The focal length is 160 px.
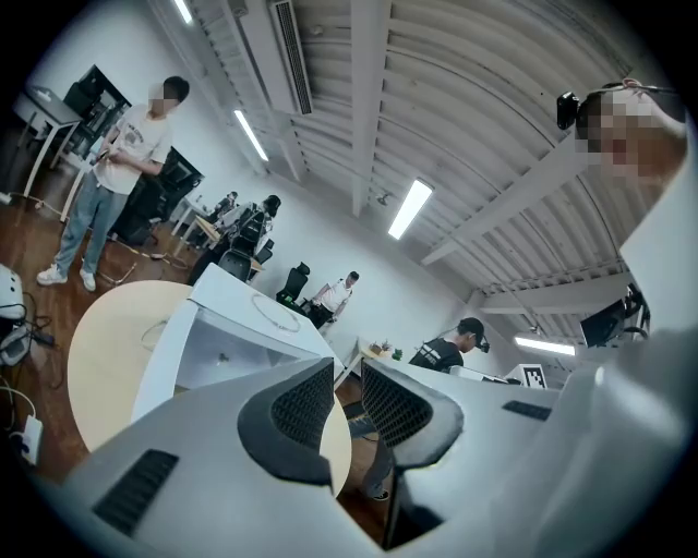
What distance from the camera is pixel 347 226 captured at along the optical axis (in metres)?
3.335

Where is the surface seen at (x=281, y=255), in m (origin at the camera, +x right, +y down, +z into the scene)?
(-1.411, -0.501, 3.300)

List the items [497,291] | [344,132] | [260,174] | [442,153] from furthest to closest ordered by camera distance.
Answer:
1. [260,174]
2. [497,291]
3. [344,132]
4. [442,153]

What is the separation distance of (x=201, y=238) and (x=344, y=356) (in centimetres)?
404.6

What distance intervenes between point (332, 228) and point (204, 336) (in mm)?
3184

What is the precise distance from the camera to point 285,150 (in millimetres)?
2605

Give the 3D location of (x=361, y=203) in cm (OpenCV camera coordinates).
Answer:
(23.6, -146.1, 298.5)

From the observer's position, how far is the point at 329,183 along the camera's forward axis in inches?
135.26

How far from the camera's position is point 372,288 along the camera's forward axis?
3166mm

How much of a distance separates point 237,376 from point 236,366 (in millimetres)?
41

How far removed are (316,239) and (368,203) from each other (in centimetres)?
129.9

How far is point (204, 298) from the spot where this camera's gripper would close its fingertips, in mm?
339

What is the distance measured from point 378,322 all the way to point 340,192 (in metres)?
2.889

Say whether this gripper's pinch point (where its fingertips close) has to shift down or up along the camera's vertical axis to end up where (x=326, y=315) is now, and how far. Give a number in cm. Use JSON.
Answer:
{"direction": "down", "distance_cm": 50.6}

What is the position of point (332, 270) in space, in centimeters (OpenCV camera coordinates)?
(-33.8, -16.9, 323.2)

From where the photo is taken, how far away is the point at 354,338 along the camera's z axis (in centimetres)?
304.9

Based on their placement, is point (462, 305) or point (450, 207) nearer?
point (450, 207)

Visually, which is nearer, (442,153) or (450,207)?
(442,153)

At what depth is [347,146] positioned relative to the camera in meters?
2.126

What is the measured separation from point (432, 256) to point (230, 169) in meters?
5.266

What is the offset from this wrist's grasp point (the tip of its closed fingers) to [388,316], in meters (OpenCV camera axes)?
(0.755, 0.667, 2.980)

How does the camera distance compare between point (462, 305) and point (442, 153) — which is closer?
point (442, 153)

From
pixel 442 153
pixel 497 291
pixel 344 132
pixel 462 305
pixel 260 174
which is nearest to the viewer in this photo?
pixel 442 153

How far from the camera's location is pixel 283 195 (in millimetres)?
3487

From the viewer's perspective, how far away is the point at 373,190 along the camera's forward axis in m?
2.744

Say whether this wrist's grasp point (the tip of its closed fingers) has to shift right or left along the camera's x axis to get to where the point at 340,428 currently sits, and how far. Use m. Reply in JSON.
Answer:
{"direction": "left", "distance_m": 0.041}

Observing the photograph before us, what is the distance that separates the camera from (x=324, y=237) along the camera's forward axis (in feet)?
10.902
